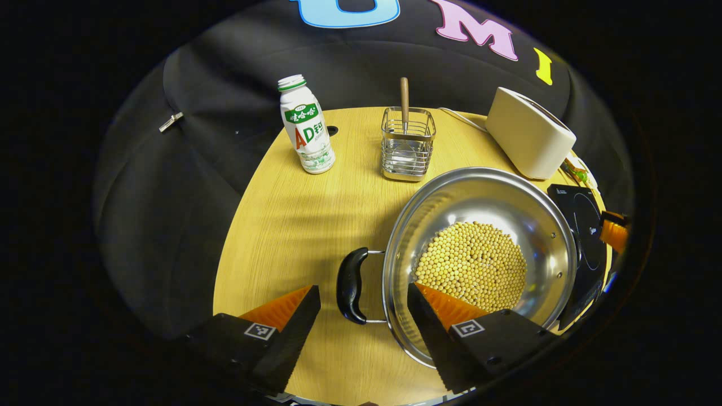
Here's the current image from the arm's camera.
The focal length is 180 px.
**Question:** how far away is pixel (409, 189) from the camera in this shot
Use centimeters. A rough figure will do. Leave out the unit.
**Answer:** 29

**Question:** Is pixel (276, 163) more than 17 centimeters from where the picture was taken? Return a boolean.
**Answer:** true

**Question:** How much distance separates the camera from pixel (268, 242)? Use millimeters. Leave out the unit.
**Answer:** 242

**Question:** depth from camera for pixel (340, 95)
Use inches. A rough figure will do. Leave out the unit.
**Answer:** 19

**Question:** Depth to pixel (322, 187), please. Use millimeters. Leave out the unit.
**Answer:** 300

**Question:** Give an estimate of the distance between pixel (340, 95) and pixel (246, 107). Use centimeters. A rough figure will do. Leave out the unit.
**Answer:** 34

